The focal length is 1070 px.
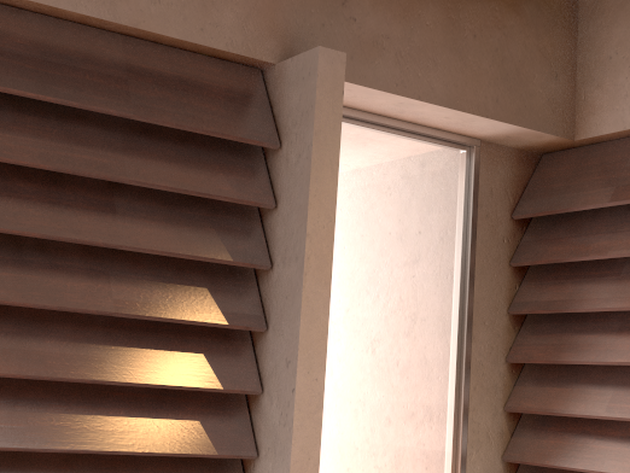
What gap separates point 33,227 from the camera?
287cm

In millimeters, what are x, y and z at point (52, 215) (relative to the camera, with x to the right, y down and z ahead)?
(-724, -58, 2929)

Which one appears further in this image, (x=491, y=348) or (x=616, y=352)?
(x=491, y=348)

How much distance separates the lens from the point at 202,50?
3337 millimetres

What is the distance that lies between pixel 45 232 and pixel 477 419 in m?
1.96

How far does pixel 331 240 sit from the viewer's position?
319cm

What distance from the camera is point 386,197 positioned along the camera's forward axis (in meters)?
4.00

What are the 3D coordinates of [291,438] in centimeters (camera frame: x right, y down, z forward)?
(-7, 58, 306)

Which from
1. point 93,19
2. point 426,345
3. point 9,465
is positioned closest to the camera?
point 9,465

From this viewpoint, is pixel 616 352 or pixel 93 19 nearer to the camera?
pixel 93 19

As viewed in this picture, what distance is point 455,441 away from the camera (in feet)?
13.4

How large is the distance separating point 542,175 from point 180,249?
1796 millimetres

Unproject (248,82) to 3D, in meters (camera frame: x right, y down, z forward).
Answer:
(-0.22, -0.49, 3.42)

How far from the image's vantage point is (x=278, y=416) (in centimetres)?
313

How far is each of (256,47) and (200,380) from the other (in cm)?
107

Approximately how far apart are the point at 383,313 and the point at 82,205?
1353 millimetres

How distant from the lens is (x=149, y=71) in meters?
3.20

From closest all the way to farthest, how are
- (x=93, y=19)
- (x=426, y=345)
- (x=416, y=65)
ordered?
(x=93, y=19) → (x=416, y=65) → (x=426, y=345)

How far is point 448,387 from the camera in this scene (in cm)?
408

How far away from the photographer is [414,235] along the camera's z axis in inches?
160

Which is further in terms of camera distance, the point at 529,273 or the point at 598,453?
the point at 529,273

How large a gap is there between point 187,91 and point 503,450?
193cm

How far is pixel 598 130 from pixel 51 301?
2.22 m
